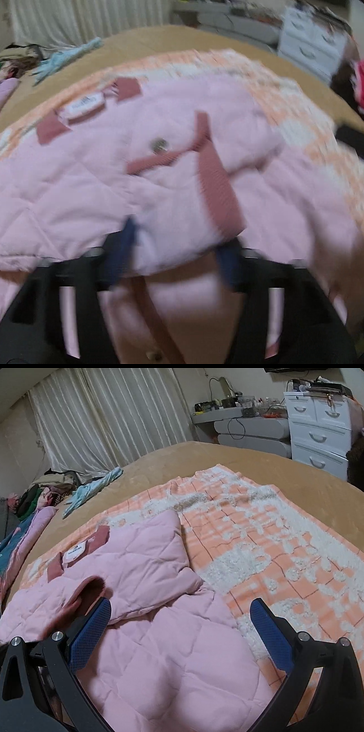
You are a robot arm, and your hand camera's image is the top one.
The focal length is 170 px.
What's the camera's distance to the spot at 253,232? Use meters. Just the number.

0.153

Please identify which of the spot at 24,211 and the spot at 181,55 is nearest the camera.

spot at 24,211

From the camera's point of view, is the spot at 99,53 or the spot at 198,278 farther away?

spot at 99,53

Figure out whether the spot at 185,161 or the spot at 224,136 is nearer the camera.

spot at 185,161

